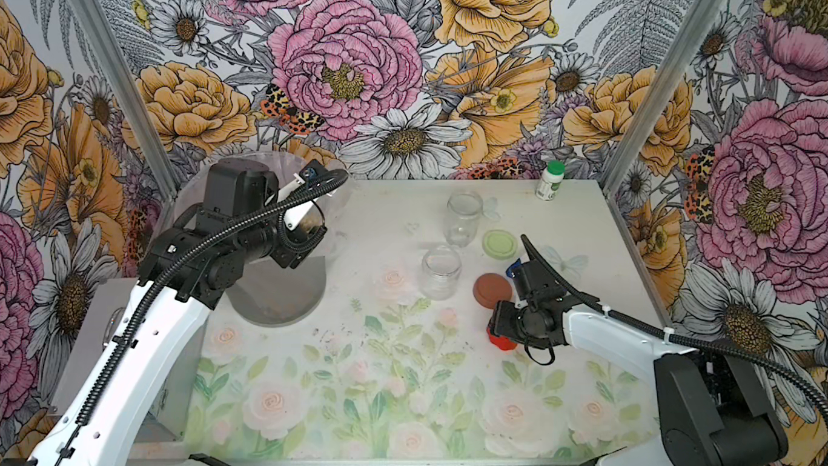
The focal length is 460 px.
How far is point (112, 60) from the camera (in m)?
0.96
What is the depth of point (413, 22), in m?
0.94
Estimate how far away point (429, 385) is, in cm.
89.3
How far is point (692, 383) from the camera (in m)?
0.46
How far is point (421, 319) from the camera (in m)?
0.98
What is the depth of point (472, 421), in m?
0.85
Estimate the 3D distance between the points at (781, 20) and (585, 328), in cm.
62.7
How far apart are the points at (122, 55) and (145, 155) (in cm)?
24.9
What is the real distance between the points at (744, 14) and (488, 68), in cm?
45.8
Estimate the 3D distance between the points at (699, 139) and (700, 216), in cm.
15.8
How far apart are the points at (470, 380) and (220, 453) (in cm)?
47.9
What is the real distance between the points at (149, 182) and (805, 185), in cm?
132.7
